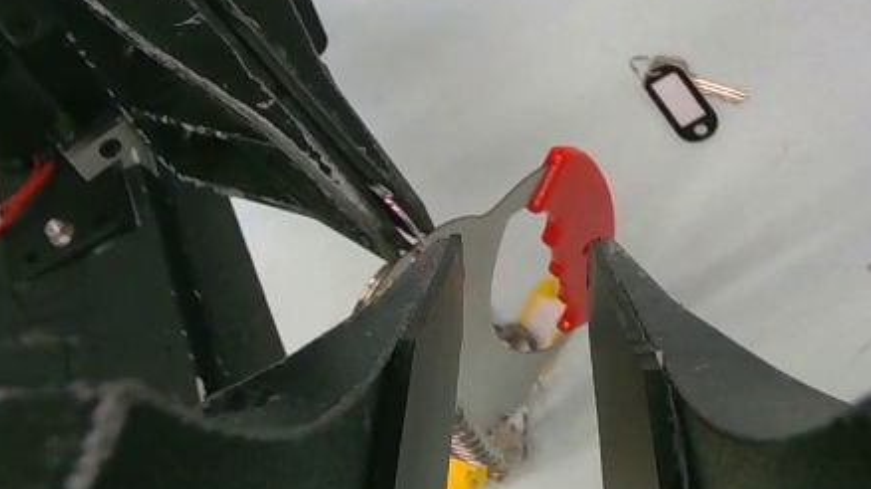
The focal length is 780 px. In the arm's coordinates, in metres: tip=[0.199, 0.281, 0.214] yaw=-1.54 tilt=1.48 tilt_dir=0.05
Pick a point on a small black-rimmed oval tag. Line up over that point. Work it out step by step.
Small black-rimmed oval tag: at (673, 92)
Going straight down, the gripper lands at: (625, 475)
Offset right in the image ≈ 0.038 m
Offset up in the image ≈ 0.179 m
Image right, in the arm's axes = (cos(yaw), sin(yaw)) = (cos(-1.54), sin(-1.54)) = (0.031, -1.000)
Image up, in the arm's axes = (-sin(yaw), cos(yaw)) = (1.000, 0.031)
Move = offset right · image right + offset up · image up = 0.038 · (0.031, -1.000) + 0.179 · (1.000, 0.031) = (0.180, -0.032) m
Target = tip + move = (0.199, 0.281) + (0.180, -0.032) = (0.379, 0.249) m
Length of the move = √(0.180² + (-0.032)²) = 0.183 m
Lined up to begin with (within 0.02 m)? 0.183 ≥ 0.02, so no
